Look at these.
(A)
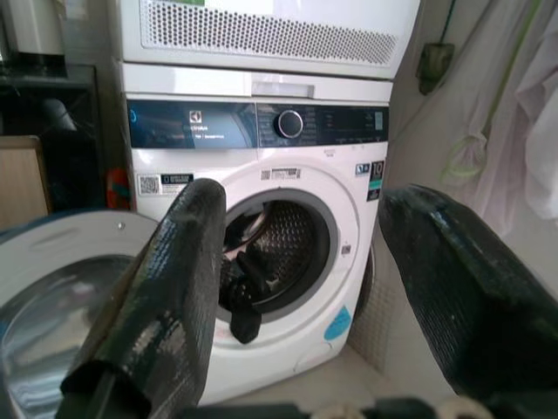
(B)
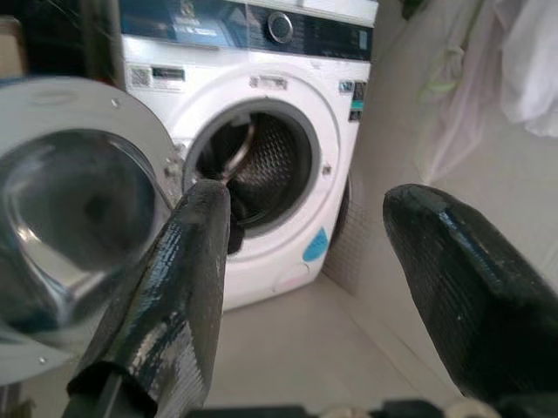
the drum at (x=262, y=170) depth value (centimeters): 91.0
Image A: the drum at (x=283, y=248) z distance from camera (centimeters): 88.6
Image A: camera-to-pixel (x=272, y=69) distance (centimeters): 63.4
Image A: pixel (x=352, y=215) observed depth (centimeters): 82.8
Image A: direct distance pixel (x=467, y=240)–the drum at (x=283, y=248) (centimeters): 82.8
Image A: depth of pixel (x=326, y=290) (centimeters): 89.4
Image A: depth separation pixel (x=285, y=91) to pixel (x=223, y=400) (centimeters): 22.9
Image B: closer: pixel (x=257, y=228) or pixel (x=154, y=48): pixel (x=154, y=48)
